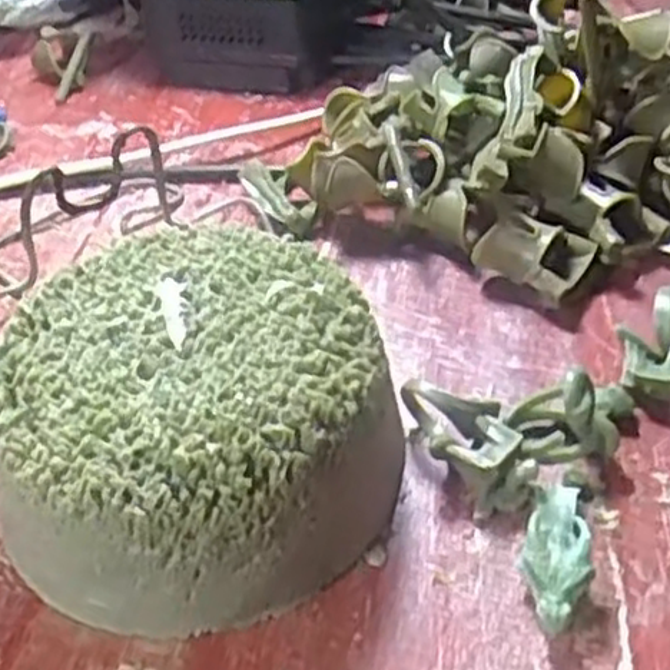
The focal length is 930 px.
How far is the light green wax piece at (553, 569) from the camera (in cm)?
22.2
